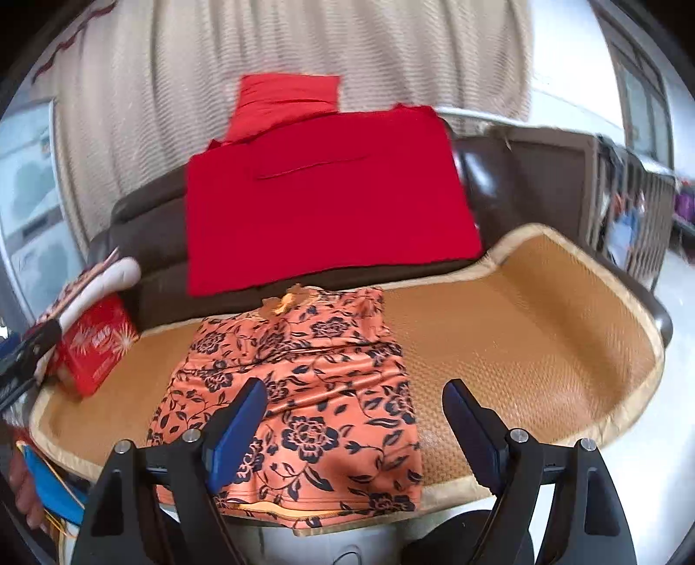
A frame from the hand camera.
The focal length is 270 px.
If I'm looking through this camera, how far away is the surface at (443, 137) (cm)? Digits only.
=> 72.7
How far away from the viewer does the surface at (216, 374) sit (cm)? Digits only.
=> 45.9
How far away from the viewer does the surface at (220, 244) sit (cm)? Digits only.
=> 71.0
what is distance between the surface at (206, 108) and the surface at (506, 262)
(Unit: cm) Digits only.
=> 121.9
